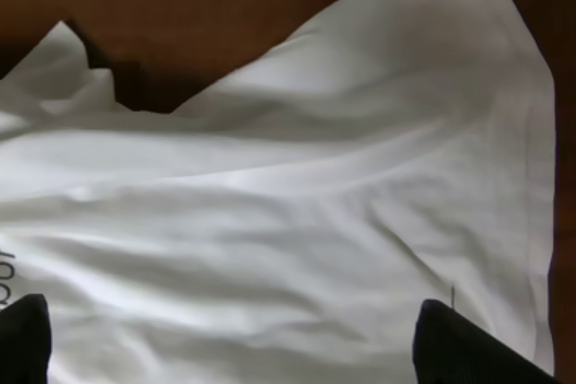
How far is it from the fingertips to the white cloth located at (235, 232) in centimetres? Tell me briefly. About 17.9 centimetres.
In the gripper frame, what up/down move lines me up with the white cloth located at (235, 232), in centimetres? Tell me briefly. Move the gripper 8.1 centimetres down.
